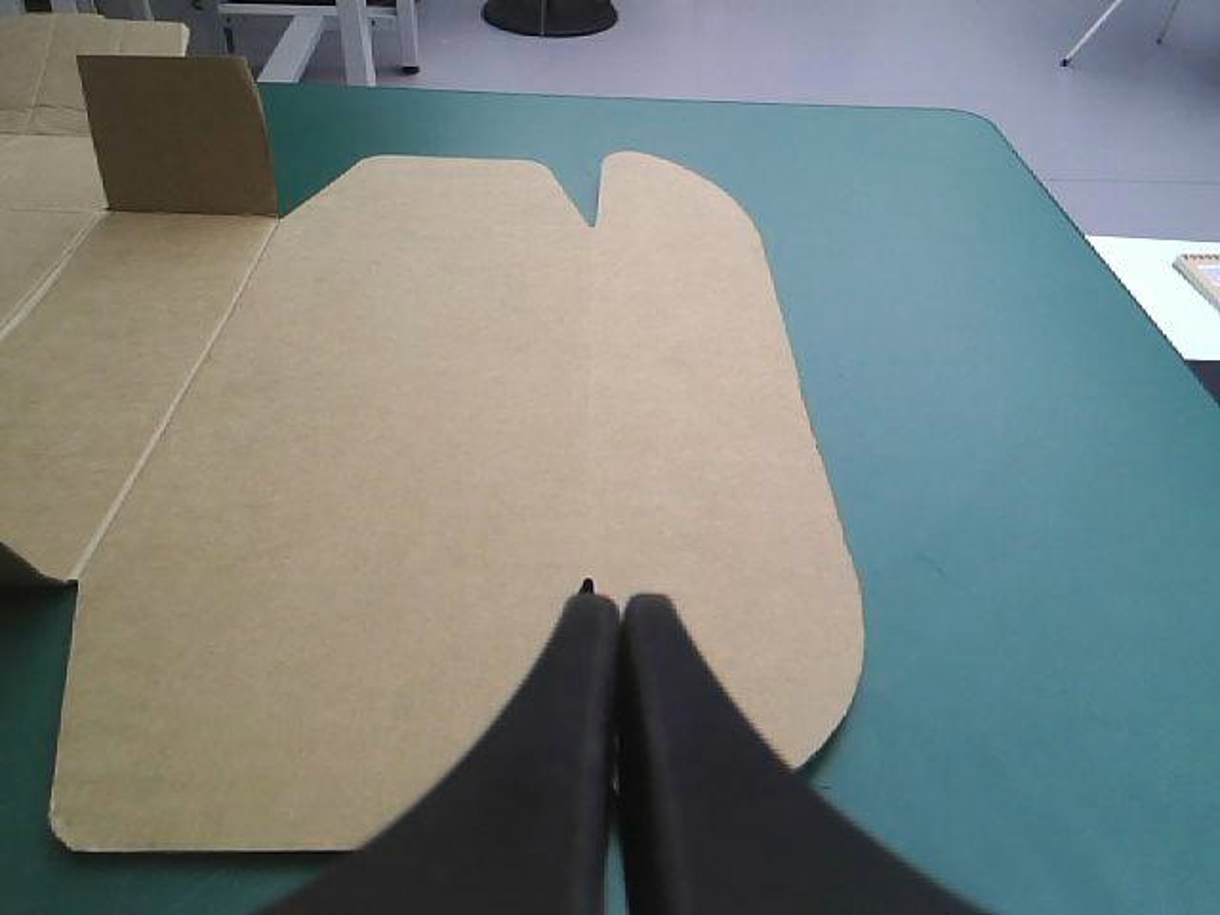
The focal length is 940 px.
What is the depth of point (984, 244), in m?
0.56
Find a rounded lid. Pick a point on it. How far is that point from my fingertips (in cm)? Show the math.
Where the fingertips would meet: pixel (618, 660), depth ≈ 12.2 cm
Rounded lid: pixel (456, 437), depth ≈ 40.2 cm
Forward = object depth − fingertip depth = 40.2 − 12.2 = 28.0 cm
Right of the fingertips ≈ -6.6 cm
Down from the fingertips ≈ -2.2 cm
Total distance = √(forward² + right² + down²) = √(28.0² + (-6.6)² + (-2.2)²) = 28.9 cm
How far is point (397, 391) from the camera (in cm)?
42.4
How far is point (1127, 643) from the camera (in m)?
0.34
